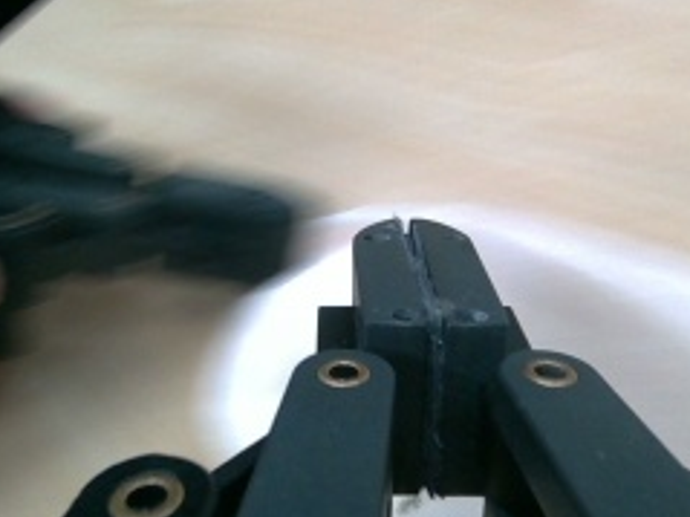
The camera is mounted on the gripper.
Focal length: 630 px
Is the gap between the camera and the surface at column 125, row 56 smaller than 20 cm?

no

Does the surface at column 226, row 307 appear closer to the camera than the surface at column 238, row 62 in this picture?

yes

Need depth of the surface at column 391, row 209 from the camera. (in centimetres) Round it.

18 cm

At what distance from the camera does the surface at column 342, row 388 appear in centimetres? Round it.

7 cm

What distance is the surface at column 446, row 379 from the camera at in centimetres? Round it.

7 cm

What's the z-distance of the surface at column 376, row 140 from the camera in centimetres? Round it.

19 cm

